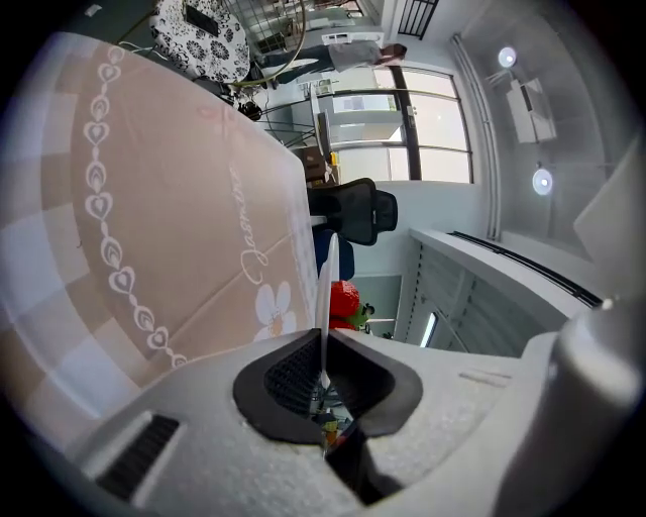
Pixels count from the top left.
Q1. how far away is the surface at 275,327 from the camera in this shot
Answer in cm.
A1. 25.2

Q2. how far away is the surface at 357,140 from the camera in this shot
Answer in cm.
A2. 314.9

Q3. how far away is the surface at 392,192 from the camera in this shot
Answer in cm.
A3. 319.1

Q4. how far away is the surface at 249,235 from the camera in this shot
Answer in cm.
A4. 20.3

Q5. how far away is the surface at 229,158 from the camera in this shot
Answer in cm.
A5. 15.5

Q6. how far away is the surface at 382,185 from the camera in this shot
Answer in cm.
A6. 318.3

